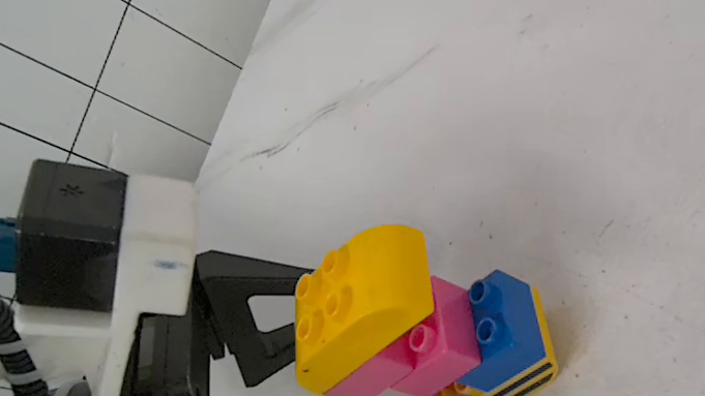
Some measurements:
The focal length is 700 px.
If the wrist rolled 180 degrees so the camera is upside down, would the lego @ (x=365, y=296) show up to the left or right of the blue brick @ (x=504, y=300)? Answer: Right.
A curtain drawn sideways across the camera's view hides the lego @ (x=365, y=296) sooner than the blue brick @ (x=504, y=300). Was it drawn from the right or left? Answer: Left.
